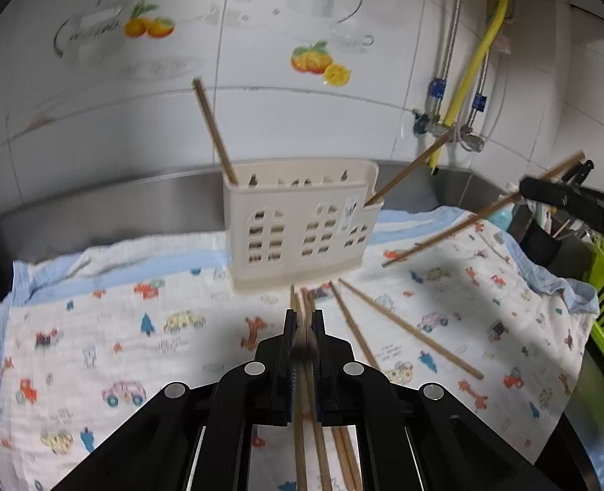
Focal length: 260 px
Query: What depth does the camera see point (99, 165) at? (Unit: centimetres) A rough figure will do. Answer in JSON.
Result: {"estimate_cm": 26}
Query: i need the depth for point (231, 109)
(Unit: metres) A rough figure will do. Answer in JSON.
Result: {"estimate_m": 0.31}
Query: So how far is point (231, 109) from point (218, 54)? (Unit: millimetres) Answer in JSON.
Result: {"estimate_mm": 82}
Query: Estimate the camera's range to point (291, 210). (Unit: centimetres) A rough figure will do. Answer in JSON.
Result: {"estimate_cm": 26}
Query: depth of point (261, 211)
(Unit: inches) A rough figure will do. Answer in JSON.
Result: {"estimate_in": 10}
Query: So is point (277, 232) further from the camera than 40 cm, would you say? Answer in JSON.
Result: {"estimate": false}
